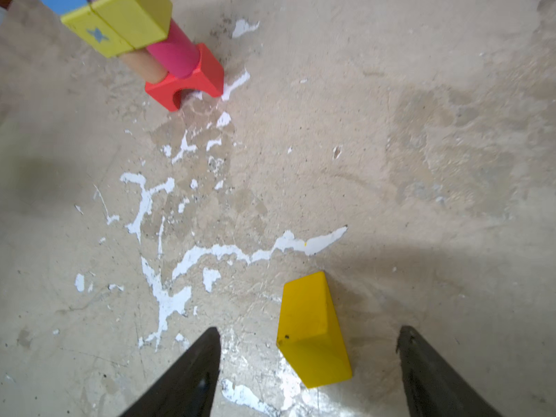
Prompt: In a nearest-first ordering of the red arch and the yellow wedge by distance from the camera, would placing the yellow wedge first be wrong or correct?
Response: correct

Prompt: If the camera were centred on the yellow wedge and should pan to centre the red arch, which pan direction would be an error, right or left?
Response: right

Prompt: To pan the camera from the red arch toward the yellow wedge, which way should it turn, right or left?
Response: right

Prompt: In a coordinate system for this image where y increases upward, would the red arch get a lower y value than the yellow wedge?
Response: no

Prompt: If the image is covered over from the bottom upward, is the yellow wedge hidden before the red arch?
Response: yes

